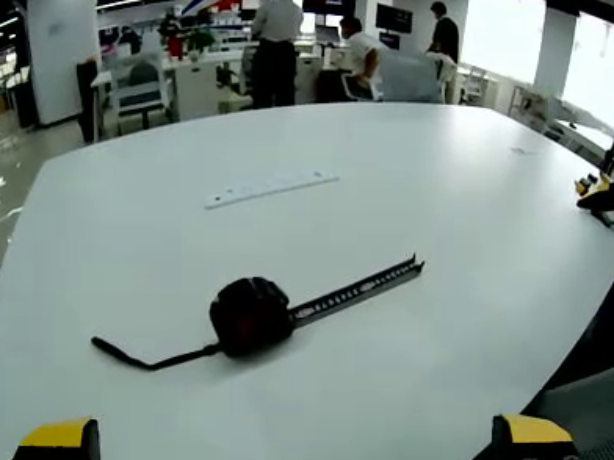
<question>Depth reading at the spot at pixel (102, 168)?</question>
<answer>roughly 76.1 centimetres</answer>
<question>Distance between the power strip near (268, 188) and the tape measure near (252, 315) please</question>
<answer>roughly 38.7 centimetres</answer>
<question>Compute the depth of the power strip near (268, 188) in camera coordinates.</question>
<answer>roughly 67.8 centimetres</answer>
<question>What distance separates the tape measure near (252, 315) from the camera?</question>
<answer>roughly 33.2 centimetres</answer>
<question>what is distance of the spot at pixel (276, 186) to the camera</question>
<answer>roughly 68.4 centimetres</answer>
<question>What's the range from the camera to the spot at pixel (548, 382)?</question>
<answer>roughly 32.6 centimetres</answer>
<question>Given the spot at pixel (220, 399) and the spot at pixel (564, 324), return the one closer to the camera.</question>
<answer>the spot at pixel (220, 399)</answer>
